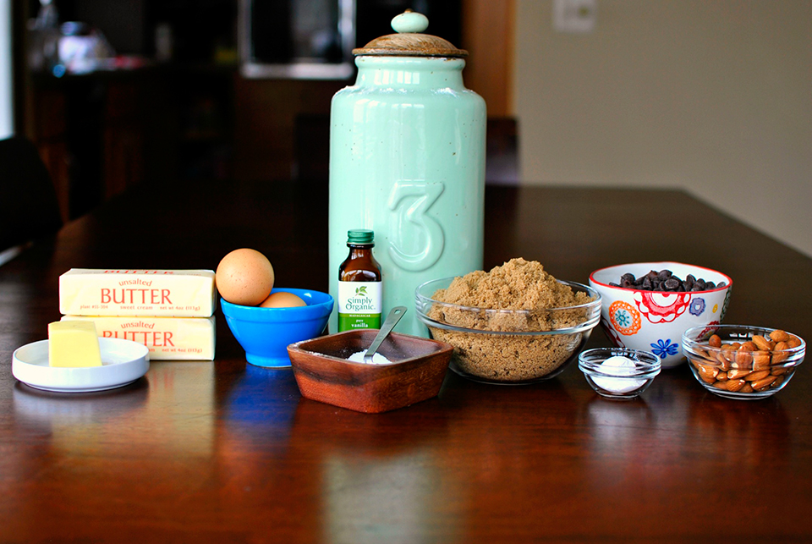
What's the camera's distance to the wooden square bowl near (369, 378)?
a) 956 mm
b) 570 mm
a

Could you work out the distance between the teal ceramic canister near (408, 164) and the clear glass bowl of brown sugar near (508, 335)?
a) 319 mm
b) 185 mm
b

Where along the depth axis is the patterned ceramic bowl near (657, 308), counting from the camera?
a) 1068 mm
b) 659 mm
a

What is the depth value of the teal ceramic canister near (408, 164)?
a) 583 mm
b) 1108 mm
b

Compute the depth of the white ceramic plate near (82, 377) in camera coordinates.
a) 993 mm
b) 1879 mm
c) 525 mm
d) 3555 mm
a

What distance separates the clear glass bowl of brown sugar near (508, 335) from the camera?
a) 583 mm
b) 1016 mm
b

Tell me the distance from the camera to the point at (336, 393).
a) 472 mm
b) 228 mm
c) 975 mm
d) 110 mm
c

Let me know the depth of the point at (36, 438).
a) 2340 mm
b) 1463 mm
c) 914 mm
c

